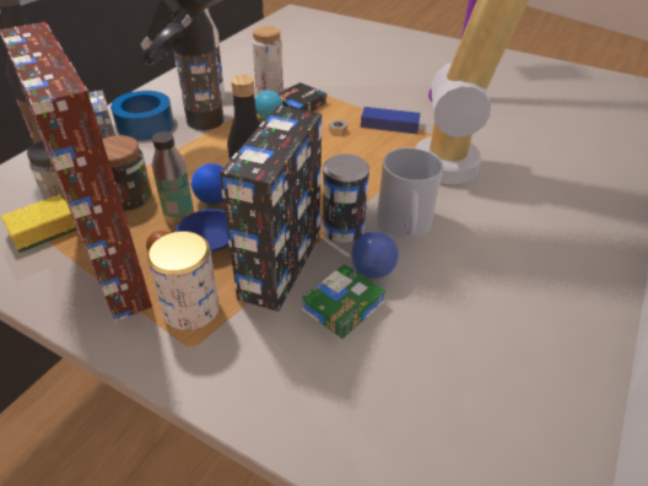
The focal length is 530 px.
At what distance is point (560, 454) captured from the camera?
0.570 metres

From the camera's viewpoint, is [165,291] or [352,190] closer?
[165,291]

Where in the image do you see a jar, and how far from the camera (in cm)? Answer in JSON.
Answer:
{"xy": [268, 59], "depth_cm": 108.4}

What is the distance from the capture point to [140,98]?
105.9 centimetres

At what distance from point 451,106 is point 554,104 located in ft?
1.436

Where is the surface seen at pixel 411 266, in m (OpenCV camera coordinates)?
(0.127, 0.035, 0.776)

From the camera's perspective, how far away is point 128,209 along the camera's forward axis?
85.0cm

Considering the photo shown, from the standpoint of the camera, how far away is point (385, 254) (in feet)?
2.341

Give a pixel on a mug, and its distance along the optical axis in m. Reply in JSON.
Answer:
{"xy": [409, 192], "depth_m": 0.764}

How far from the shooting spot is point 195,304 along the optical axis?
2.130 ft

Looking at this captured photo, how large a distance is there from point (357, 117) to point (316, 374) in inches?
24.69

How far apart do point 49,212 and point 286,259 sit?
389 millimetres

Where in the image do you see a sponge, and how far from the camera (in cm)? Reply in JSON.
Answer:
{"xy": [39, 222], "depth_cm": 77.8}

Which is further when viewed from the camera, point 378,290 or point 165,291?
point 378,290

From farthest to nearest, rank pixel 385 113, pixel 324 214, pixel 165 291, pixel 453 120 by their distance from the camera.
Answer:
pixel 385 113
pixel 453 120
pixel 324 214
pixel 165 291

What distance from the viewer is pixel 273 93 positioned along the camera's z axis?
1.051 metres

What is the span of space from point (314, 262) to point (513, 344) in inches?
11.45

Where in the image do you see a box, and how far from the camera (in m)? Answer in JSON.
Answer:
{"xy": [343, 301], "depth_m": 0.688}

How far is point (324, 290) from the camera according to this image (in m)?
0.702

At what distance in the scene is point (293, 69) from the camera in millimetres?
1263

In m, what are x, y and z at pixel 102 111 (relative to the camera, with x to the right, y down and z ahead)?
(-0.399, -0.238, 0.952)
